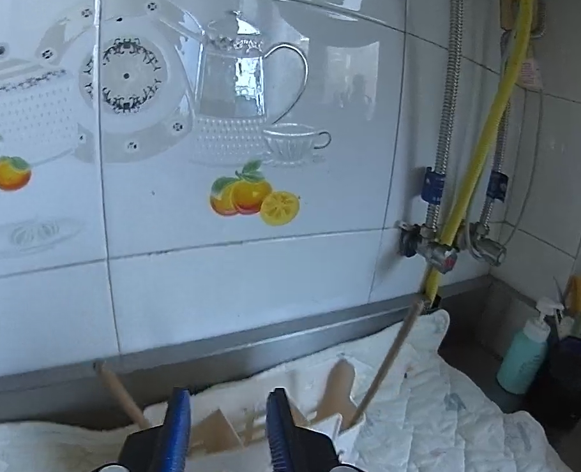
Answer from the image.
Which of the surface at (291, 3) or the surface at (10, 201) is the shorter distance from the camera?
the surface at (10, 201)

what is distance of the surface at (208, 359) to the camera
In cm, please.
40.2 cm

Relative to the camera, is the surface at (297, 37) farther off than the surface at (349, 171)?
no

How far is the surface at (513, 431) from me, looking through this camera? In cm, please.
44.1 cm

What distance is the surface at (164, 104) from the camera at? In cm, please.
31.5 cm

How much distance lies between the surface at (164, 104) and the surface at (10, 201), point to point? In cm, please.
15.5 cm

